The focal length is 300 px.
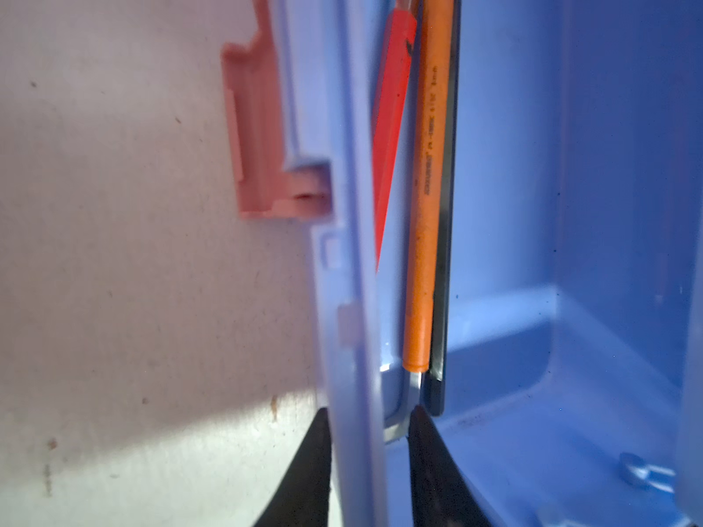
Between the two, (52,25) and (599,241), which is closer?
(52,25)

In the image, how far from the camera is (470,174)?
0.419 ft

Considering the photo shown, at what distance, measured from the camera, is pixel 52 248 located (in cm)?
9.1

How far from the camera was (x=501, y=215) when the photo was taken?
0.135 m

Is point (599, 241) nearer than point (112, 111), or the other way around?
point (112, 111)

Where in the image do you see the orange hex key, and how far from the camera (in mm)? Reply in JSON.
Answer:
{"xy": [430, 183], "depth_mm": 119}

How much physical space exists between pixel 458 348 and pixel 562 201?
0.087 meters

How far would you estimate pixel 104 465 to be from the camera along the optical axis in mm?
103

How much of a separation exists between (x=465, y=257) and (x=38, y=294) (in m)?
0.149

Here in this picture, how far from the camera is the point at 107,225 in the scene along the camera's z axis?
0.094m

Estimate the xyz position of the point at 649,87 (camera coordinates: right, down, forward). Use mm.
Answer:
(117, -65, 108)

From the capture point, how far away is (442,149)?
11.8cm

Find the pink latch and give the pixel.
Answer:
(259, 137)

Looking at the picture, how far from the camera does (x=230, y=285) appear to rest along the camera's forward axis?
10.8 cm

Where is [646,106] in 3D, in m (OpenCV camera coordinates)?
(0.118, -0.059, 0.110)

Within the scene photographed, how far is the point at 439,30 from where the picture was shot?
112 millimetres

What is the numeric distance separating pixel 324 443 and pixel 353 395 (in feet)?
0.052

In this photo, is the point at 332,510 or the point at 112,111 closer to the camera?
the point at 112,111
